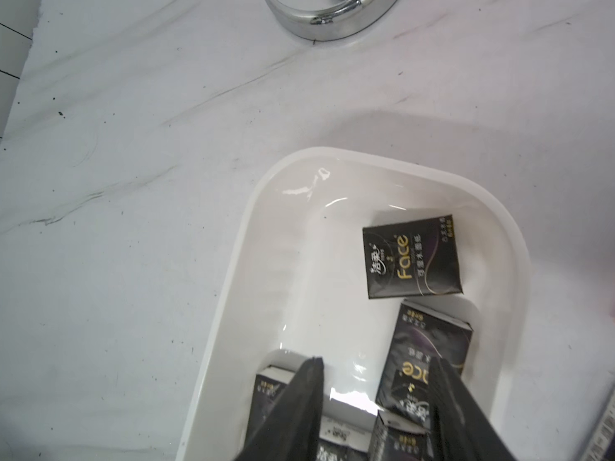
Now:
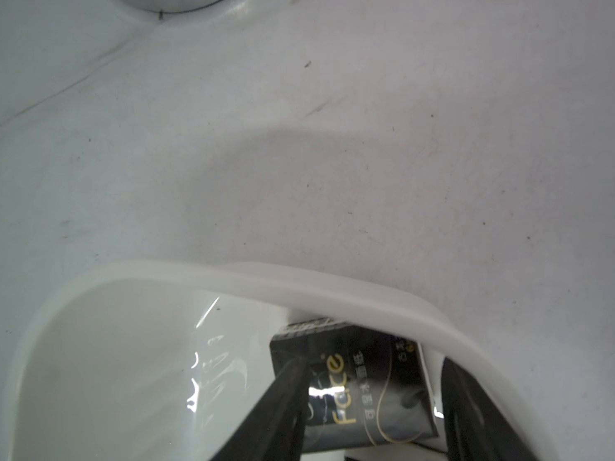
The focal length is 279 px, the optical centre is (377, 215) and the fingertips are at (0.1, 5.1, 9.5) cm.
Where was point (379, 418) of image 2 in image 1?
[426, 276]
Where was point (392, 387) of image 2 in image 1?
[437, 257]
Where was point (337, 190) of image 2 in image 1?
[410, 149]
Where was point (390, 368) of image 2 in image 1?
[436, 244]
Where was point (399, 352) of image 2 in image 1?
[443, 236]
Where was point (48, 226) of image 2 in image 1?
[225, 161]
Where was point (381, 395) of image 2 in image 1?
[429, 261]
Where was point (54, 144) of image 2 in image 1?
[238, 113]
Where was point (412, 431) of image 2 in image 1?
[446, 287]
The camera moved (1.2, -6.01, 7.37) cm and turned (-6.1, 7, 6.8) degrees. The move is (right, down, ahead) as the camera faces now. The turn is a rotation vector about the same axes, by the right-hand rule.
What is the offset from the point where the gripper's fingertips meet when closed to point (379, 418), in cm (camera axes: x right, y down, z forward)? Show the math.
Match in image 1: (426, 276)
Lens distortion: small
Corrected for the turn = (426, 276) rotated by (6.1, -7, -6.8) degrees = (396, 241)
Disparity in y = 241 − 418 = -177 px
Pixels from centre = 241 − 215 = 26 px
Depth = (focal length × move down − pixels from centre × move ahead) / disparity = (279 × (-6.01) − 26 × 7.37) / (-177) = (-1676.79 − 191.62) / (-177) = -1868.41 / (-177) = 10.6 cm
Right of the camera ≈ 0.1 cm
Down from the camera ≈ 7.2 cm
Offset = (right, down, depth) − fingertips = (0.1, 7.2, 10.6) − (0.1, 5.1, 9.5) = (0.0, 2.1, 1.1) cm
Would closing now pinch that exact spot? no
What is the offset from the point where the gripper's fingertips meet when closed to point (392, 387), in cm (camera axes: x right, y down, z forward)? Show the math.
Match in image 1: (437, 257)
Lens distortion: small
Corrected for the turn = (437, 257) rotated by (6.1, -7, -6.8) degrees = (404, 221)
Disparity in y = 221 − 387 = -166 px
Pixels from centre = 221 − 215 = 6 px
Depth = (focal length × move down − pixels from centre × move ahead) / disparity = (279 × (-6.01) − 6 × 7.37) / (-166) = (-1676.79 − 44.22) / (-166) = -1721.01 / (-166) = 10.4 cm
Right of the camera ≈ 0.6 cm
Down from the camera ≈ 6.0 cm
Offset = (right, down, depth) − fingertips = (0.6, 6.0, 10.4) − (0.1, 5.1, 9.5) = (0.5, 0.9, 0.9) cm
Would closing now pinch that exact spot? maybe
